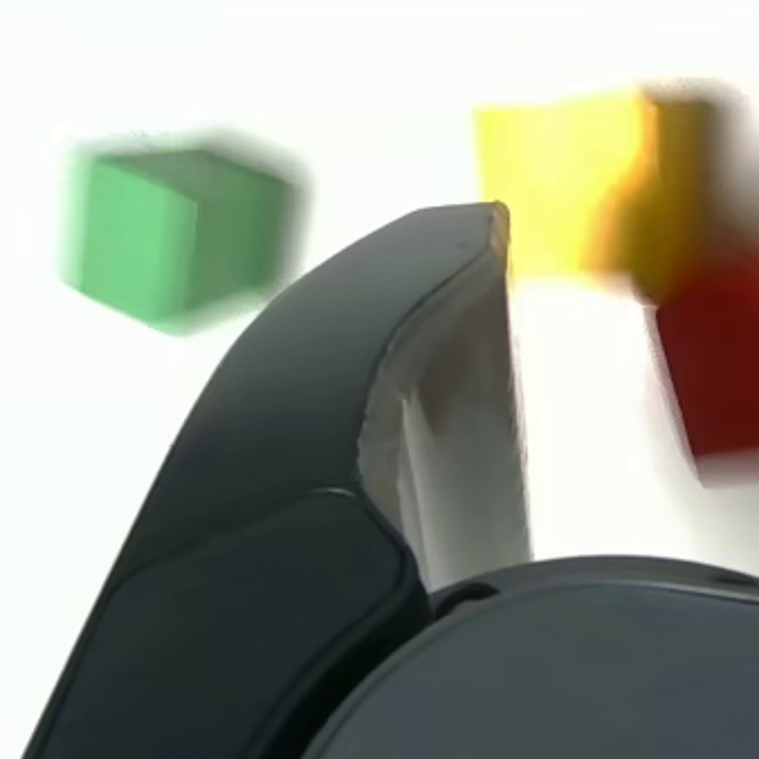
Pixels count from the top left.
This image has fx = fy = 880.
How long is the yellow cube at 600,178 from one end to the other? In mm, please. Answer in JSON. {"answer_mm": 53}
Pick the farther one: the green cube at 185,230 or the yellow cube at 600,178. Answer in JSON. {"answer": "green cube"}
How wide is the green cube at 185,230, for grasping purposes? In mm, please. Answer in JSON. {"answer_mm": 58}
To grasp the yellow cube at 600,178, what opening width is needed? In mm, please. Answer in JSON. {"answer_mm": 36}
